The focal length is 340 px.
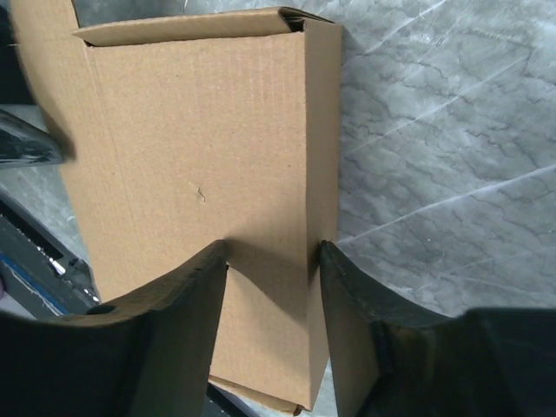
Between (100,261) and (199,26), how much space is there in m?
0.14

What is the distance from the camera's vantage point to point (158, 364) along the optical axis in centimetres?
7.0

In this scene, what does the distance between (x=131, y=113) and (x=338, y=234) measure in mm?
113

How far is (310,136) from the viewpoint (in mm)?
118

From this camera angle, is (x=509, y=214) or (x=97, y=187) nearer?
(x=509, y=214)

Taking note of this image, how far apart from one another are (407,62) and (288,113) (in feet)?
0.20

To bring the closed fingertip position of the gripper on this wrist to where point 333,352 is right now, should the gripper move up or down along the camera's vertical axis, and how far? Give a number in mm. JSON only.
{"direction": "down", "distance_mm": 28}

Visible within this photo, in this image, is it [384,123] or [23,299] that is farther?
[23,299]

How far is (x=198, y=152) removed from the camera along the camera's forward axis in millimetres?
132

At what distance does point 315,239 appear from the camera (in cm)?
14.1

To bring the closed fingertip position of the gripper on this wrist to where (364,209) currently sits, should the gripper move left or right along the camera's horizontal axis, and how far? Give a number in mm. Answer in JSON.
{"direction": "right", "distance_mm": 45}

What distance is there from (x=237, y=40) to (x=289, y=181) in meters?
0.05

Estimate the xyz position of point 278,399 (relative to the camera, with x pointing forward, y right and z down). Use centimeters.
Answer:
(17.6, -0.3, 10.0)

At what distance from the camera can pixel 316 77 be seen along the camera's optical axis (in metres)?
0.12

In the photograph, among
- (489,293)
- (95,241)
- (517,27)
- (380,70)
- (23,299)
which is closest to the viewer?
(517,27)

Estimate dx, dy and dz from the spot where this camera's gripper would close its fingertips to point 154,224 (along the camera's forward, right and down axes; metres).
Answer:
(0.011, -0.056, -0.010)

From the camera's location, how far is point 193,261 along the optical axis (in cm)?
11.6

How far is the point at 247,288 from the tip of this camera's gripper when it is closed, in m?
0.02

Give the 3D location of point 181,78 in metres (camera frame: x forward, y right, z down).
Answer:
(0.121, -0.037, -0.046)

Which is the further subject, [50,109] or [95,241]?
[95,241]

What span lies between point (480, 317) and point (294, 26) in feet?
0.32

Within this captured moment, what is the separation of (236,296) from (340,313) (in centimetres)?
7.4

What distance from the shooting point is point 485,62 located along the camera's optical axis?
0.12 m

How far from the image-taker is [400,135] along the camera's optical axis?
14.8 centimetres

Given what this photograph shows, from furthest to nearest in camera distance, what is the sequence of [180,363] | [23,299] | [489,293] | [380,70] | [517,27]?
[23,299], [489,293], [380,70], [517,27], [180,363]

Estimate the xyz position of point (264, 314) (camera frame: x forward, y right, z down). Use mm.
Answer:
(153, -9, 49)

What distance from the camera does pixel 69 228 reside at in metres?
0.29
